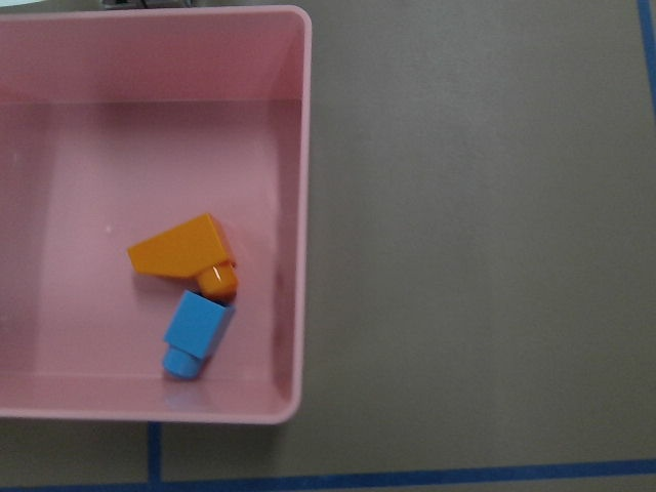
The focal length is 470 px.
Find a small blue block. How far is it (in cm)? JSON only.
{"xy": [197, 328], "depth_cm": 32.5}
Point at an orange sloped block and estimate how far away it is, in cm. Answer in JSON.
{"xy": [192, 250], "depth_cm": 33.4}
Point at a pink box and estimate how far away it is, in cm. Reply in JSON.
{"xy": [147, 120], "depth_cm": 38.7}
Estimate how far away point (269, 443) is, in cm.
34.1
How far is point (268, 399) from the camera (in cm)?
29.0
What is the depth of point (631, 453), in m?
0.330
